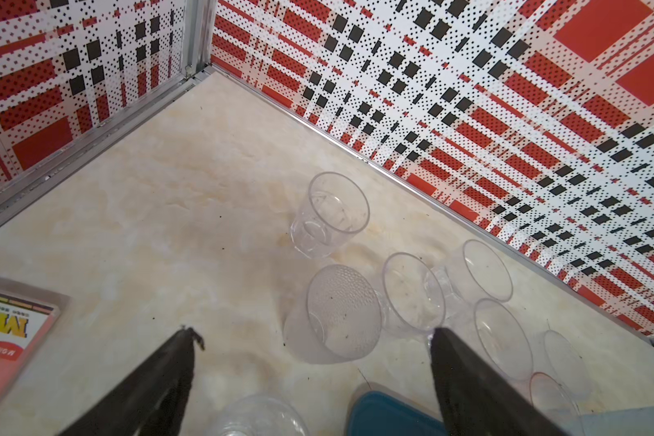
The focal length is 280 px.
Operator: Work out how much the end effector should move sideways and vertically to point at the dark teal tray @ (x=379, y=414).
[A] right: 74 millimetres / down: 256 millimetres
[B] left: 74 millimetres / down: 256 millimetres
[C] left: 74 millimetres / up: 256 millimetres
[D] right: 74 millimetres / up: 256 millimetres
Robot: [A]
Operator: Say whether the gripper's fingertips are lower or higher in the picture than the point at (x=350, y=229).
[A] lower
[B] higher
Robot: [A]
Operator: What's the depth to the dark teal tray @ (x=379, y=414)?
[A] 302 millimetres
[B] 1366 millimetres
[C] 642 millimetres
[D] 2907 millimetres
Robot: [A]
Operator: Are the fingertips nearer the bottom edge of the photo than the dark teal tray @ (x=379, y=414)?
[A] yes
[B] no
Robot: [B]
